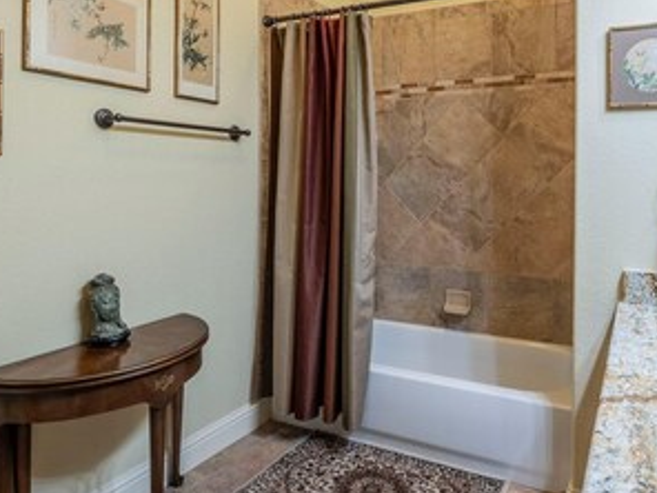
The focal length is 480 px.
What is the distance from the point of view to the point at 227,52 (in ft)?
7.10

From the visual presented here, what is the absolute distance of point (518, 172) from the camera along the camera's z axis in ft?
7.50

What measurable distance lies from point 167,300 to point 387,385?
97cm

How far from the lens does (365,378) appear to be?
223 cm

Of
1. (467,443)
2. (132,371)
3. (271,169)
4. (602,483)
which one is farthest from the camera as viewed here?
(271,169)

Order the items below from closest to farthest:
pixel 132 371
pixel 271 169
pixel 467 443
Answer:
pixel 132 371
pixel 467 443
pixel 271 169

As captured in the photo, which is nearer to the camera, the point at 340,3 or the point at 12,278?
the point at 12,278

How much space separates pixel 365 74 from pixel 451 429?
5.09 ft

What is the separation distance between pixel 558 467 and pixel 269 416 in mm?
1364

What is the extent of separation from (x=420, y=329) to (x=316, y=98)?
134cm

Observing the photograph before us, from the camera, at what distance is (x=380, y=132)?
2.70 meters

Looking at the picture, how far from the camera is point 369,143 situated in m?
2.15

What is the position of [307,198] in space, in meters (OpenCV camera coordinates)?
(-0.05, -0.25, 2.29)

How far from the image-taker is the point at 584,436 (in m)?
1.68

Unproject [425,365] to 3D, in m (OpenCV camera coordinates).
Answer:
(0.57, 0.60, 2.65)

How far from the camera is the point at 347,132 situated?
6.97 ft

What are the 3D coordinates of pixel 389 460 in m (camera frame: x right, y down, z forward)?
(0.31, 0.87, 2.20)

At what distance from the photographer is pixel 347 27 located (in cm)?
205

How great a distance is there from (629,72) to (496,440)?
4.86ft

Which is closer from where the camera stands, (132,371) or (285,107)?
(132,371)

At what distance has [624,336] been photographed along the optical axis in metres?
1.18

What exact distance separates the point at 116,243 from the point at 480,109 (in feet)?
5.65

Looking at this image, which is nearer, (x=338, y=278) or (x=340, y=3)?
(x=338, y=278)
